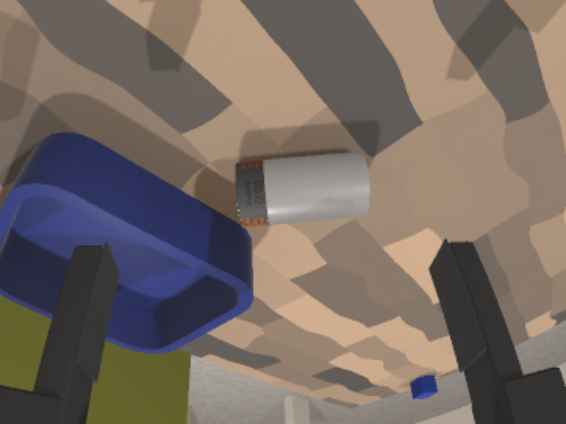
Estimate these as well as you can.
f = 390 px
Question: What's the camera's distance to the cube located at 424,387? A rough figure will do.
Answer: 0.37 meters

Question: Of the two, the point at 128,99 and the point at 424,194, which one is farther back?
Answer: The point at 424,194

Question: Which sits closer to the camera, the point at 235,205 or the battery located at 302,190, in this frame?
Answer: The battery located at 302,190

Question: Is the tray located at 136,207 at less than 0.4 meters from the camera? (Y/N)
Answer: Y

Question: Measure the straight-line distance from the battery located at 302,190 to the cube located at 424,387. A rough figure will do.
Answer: 0.33 meters

